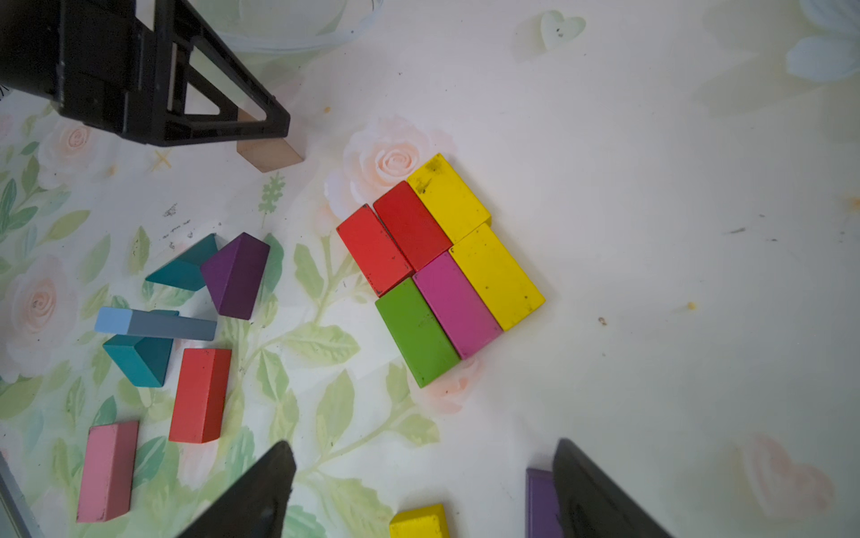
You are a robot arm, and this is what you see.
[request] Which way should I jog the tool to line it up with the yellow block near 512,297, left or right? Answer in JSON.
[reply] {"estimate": "right"}
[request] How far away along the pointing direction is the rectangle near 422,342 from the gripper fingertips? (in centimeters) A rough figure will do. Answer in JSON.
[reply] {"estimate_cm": 9}
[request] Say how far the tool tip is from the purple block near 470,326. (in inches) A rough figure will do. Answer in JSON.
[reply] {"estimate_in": 4}
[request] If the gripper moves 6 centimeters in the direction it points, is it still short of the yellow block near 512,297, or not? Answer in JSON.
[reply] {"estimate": true}
